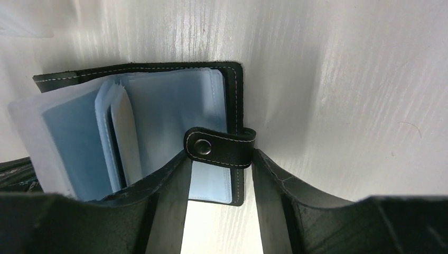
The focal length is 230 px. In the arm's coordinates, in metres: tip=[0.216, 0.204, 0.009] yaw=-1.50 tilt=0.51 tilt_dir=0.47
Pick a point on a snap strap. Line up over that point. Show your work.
Snap strap: at (219, 147)
Where the gripper would land: (220, 153)
Offset right in the image ≈ 0.004 m
Offset up in the image ≈ 0.015 m
Image right, in the arm's axes = (cos(yaw), sin(yaw)) = (cos(-1.50), sin(-1.50)) = (0.071, -0.997)
Image up, in the arm's axes = (-sin(yaw), cos(yaw)) = (0.997, 0.071)
Move = offset right · image right + offset up · image up = 0.004 · (0.071, -0.997) + 0.015 · (0.997, 0.071) = (0.015, -0.003) m
Target = tip + move = (0.216, 0.204) + (0.015, -0.003) = (0.231, 0.201) m
Length of the move = √(0.015² + (-0.003)²) = 0.015 m
Lined up to begin with (within 0.02 m)? 0.015 < 0.02, so yes
